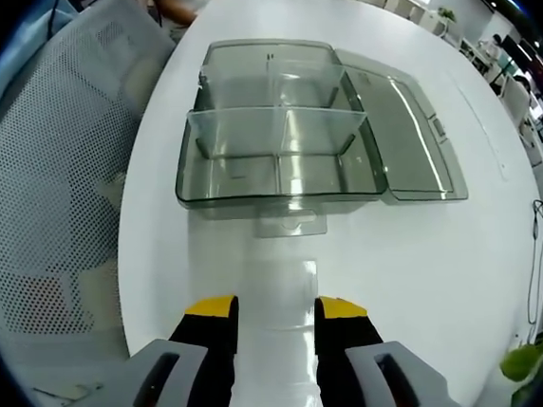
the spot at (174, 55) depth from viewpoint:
0.207 meters
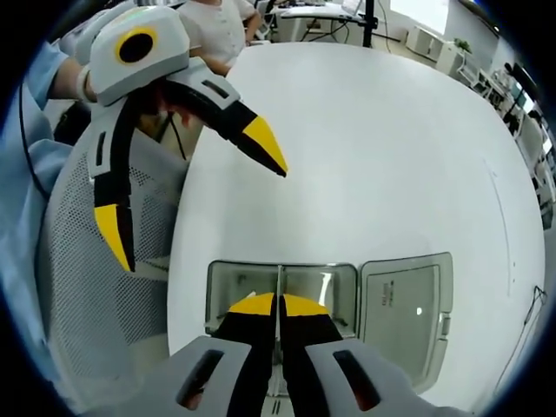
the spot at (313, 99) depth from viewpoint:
0.255 meters
